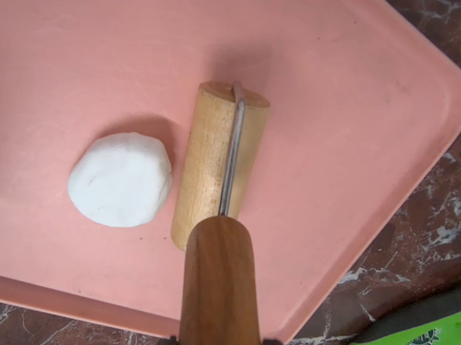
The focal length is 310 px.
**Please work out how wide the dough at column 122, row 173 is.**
6.1 cm or so.

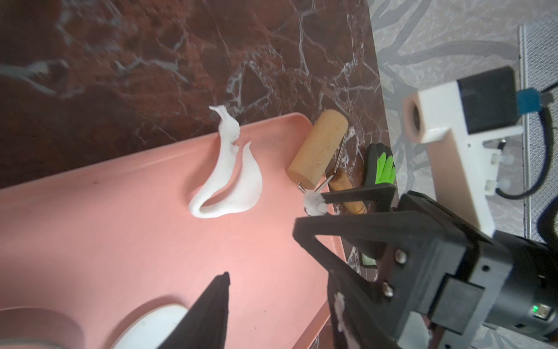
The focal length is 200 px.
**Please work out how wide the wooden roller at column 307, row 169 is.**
3.8 cm or so.

